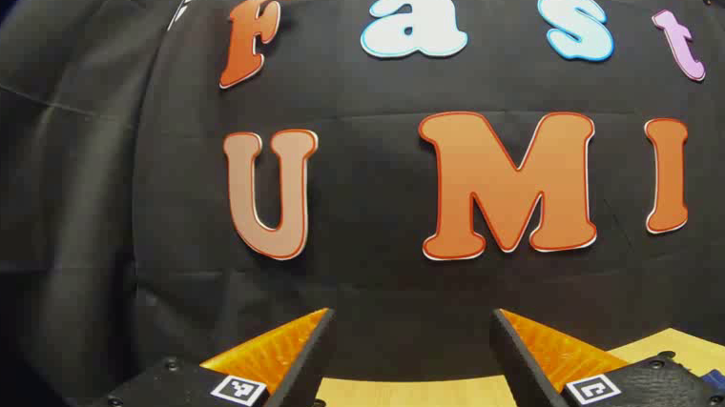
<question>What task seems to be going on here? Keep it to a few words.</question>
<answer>Unclear; perhaps arranging or showing cutout letters.</answer>
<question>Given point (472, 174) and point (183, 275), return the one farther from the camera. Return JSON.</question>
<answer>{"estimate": "point (183, 275)"}</answer>
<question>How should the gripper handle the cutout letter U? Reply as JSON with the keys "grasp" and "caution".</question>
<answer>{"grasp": "pinch one upright stroke gently by its edges", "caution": "it looks thin, so avoid bending it or pulling on the dark cloth"}</answer>
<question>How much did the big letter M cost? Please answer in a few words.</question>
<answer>Can't tell from the photo.</answer>
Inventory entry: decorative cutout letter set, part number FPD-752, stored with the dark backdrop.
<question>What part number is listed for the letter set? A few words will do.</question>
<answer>FPD-752</answer>
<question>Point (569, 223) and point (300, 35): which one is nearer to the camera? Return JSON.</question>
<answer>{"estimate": "point (569, 223)"}</answer>
